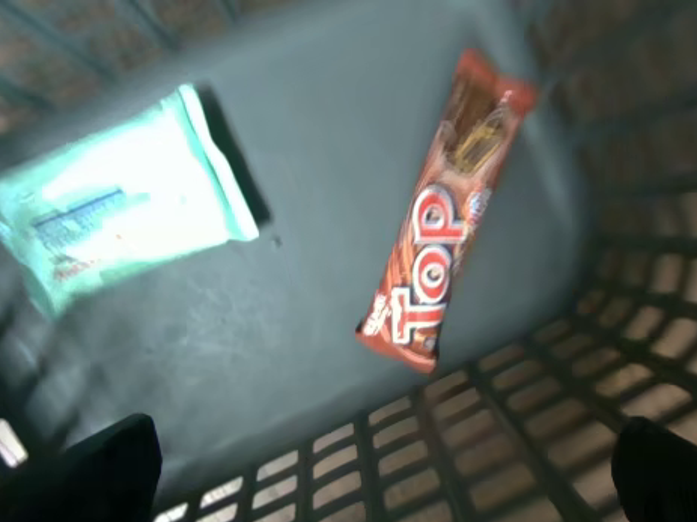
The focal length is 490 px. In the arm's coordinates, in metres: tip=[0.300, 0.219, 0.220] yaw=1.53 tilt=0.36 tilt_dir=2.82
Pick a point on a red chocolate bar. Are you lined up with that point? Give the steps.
Red chocolate bar: at (491, 103)
Where the gripper would land: (345, 289)
Offset right in the picture: about 0.083 m
Offset up in the picture: about 0.109 m
Picture right, in the arm's axes = (cos(yaw), sin(yaw)) = (cos(1.53), sin(1.53)) = (0.041, 0.999)
Picture up, in the arm's axes = (-sin(yaw), cos(yaw)) = (-0.999, 0.041)
Move = offset right * picture right + offset up * picture up = 0.083 * (0.041, 0.999) + 0.109 * (-0.999, 0.041) = (-0.105, 0.087) m
New position = tip + move = (0.300, 0.219) + (-0.105, 0.087) = (0.195, 0.306) m
Distance to move = sqrt((-0.105)^2 + 0.087^2) = 0.136 m
Lined up (within 0.02 m)? 0.136 >= 0.02, so no
